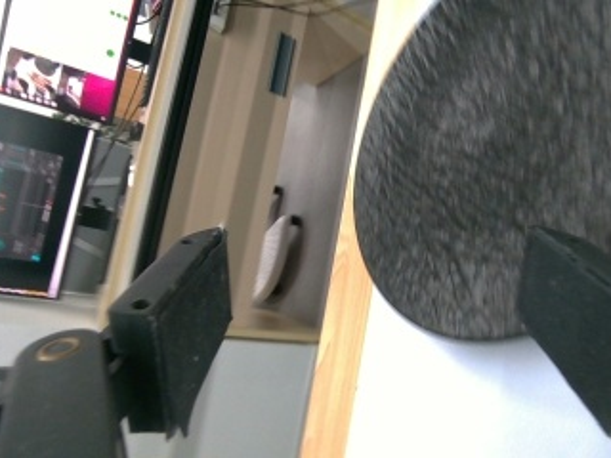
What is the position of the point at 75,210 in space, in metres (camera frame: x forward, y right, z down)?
(1.460, -0.784, -0.062)

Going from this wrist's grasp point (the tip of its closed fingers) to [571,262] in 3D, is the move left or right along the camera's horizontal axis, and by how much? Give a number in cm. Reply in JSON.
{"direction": "right", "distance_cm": 3.5}

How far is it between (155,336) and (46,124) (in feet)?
5.31

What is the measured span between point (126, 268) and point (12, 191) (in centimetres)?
60.6

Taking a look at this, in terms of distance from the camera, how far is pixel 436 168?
9.52 inches

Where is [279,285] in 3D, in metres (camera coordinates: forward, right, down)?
(1.871, -0.112, 0.252)

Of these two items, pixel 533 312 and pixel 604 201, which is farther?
pixel 604 201

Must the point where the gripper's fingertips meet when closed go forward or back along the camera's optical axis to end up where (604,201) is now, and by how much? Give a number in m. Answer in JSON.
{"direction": "forward", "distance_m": 0.039}

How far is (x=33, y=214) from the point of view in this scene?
140.7cm

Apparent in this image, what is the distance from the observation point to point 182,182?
1211mm

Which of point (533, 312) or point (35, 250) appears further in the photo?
point (35, 250)

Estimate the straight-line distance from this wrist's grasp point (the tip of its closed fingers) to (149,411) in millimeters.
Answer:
64

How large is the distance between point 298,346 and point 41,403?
137.0 centimetres

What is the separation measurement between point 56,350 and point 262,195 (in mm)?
1279

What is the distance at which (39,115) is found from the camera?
55.18 inches

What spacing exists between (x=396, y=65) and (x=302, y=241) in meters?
1.51

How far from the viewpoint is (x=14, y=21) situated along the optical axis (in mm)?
1349

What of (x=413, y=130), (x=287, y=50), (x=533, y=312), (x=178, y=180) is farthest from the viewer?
(x=287, y=50)

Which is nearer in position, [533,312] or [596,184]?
[533,312]

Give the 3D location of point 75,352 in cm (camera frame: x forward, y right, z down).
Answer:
(6.4, -3.5, 1.9)

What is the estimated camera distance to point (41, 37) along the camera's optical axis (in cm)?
137.8

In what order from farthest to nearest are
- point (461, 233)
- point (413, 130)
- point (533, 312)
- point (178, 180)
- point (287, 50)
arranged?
point (287, 50), point (178, 180), point (413, 130), point (461, 233), point (533, 312)

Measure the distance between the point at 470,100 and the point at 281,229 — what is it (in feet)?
5.16

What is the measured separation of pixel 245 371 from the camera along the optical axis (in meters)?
1.29

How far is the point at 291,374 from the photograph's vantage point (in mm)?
1359

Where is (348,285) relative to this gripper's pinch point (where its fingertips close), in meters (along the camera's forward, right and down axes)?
(0.243, 0.021, 0.041)

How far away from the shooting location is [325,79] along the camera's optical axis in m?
1.89
